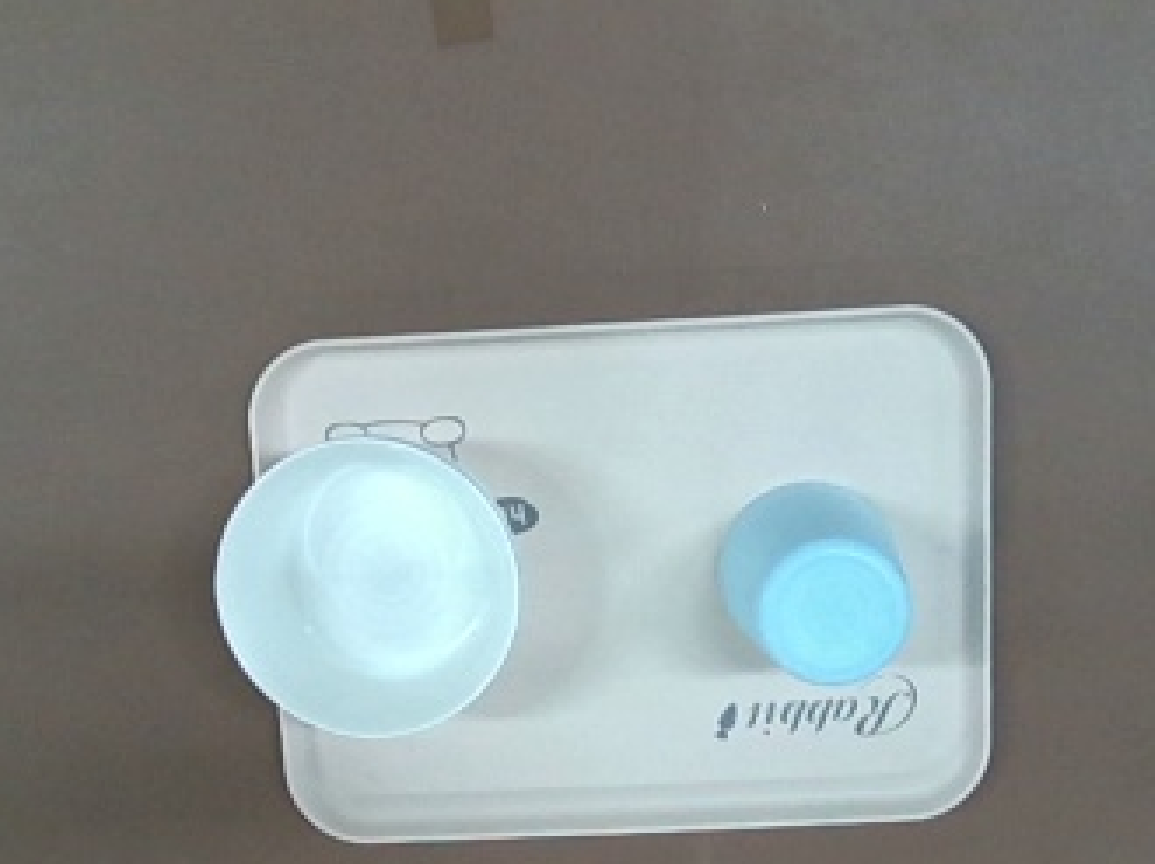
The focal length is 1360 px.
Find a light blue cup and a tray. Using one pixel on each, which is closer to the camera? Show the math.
Light blue cup: pixel (813, 589), depth ≈ 48.8 cm
Tray: pixel (621, 442), depth ≈ 56.9 cm
Compare the depths: 48.8 < 56.9
Closer to the camera: light blue cup
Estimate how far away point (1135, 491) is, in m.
0.566
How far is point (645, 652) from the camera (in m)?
0.586
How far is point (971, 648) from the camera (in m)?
0.580
